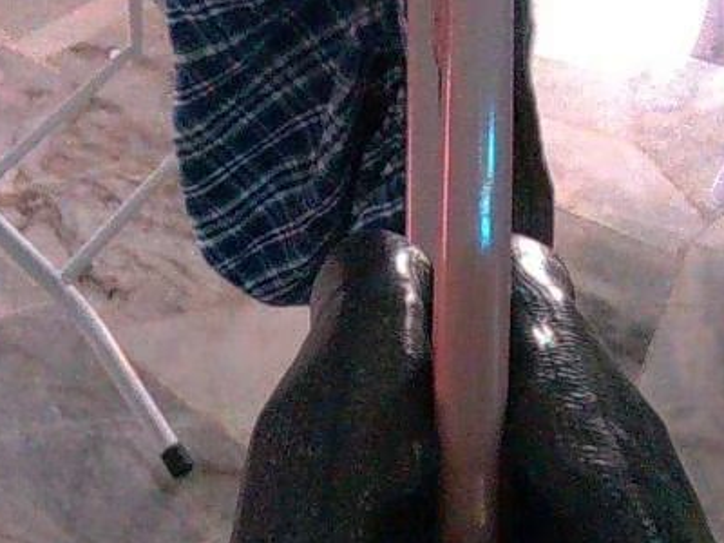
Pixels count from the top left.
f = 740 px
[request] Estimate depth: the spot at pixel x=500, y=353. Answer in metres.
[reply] Roughly 0.064 metres
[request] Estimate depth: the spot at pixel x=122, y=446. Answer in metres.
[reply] Roughly 0.832 metres
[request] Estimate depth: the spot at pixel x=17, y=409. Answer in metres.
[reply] Roughly 0.877 metres
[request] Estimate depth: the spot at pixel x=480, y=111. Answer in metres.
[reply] Roughly 0.066 metres
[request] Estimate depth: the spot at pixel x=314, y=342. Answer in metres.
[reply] Roughly 0.069 metres
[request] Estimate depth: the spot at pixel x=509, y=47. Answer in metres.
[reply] Roughly 0.067 metres
